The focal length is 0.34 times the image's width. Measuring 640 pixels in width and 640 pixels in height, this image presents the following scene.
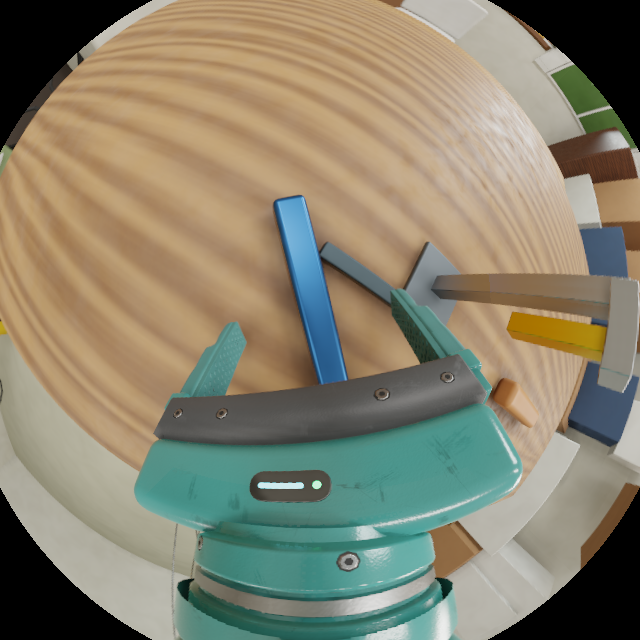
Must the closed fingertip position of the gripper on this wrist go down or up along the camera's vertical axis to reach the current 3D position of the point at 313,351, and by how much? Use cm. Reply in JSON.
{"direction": "down", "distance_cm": 2.6}

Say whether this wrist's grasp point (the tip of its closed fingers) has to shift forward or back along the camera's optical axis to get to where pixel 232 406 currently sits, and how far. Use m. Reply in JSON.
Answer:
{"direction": "back", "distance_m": 0.089}

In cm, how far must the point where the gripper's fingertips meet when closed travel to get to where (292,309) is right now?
3.4

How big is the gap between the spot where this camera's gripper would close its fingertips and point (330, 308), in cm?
1.8

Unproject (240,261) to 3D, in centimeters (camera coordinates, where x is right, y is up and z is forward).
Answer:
(-6.5, 4.8, 16.6)

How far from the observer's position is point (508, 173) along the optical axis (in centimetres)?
22.5

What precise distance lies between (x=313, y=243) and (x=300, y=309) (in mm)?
50

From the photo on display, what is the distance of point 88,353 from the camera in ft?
0.449

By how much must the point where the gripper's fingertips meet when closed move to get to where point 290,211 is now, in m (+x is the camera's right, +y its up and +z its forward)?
(-0.017, 0.078, -0.007)

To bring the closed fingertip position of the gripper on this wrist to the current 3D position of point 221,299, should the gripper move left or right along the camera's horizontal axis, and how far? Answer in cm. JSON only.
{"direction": "left", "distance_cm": 7.7}

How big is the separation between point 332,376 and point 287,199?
0.142 metres

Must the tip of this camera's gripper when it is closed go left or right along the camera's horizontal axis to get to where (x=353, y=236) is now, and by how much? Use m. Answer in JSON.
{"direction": "right", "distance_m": 0.034}

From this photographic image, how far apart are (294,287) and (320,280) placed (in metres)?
0.020

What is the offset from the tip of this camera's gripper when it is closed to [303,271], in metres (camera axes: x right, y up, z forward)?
(-0.007, 0.034, 0.002)

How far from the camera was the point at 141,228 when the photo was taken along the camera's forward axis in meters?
0.139

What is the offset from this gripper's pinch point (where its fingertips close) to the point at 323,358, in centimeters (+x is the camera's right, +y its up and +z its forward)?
(0.7, -3.1, 1.4)

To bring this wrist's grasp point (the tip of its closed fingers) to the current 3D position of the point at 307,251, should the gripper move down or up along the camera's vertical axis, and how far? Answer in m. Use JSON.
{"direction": "up", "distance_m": 0.048}

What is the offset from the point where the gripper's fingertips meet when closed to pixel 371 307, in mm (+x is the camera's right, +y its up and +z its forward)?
(52, 10, 43)

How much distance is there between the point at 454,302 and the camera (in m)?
0.207

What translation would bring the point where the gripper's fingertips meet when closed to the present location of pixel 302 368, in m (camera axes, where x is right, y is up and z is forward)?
(-0.011, -0.044, 0.036)
